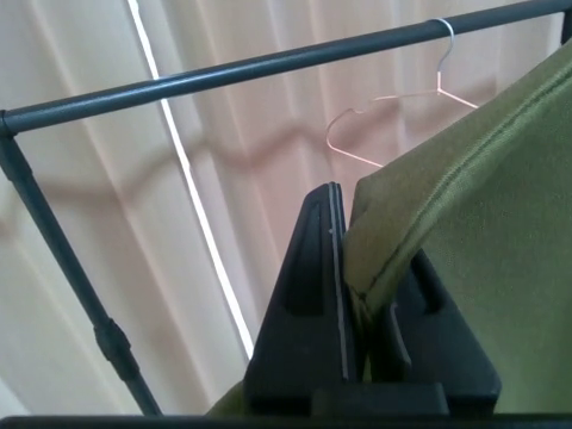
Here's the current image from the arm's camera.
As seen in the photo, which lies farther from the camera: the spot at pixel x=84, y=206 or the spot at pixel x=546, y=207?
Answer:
spot at pixel x=84, y=206
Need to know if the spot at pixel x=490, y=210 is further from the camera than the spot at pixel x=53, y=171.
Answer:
no
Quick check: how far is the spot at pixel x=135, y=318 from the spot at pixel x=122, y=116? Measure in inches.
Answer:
14.5
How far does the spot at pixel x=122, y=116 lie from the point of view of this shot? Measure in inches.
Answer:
22.5
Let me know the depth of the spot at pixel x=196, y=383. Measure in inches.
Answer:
34.5
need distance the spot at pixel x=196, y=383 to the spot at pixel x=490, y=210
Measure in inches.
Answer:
34.8
